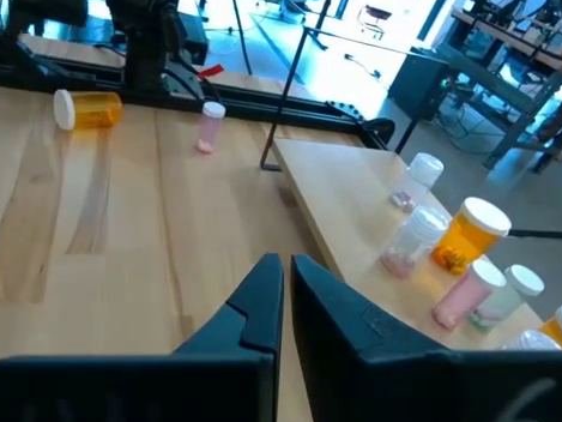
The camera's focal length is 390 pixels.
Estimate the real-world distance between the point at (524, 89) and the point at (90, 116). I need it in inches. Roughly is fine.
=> 148 inches
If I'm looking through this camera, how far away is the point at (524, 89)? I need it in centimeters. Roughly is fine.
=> 334 centimeters
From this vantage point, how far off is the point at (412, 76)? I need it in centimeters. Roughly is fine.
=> 354 centimeters
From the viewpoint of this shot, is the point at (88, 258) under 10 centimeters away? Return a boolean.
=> false
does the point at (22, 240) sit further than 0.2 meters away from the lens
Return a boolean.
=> true
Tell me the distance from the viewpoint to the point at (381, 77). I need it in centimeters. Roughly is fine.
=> 392 centimeters
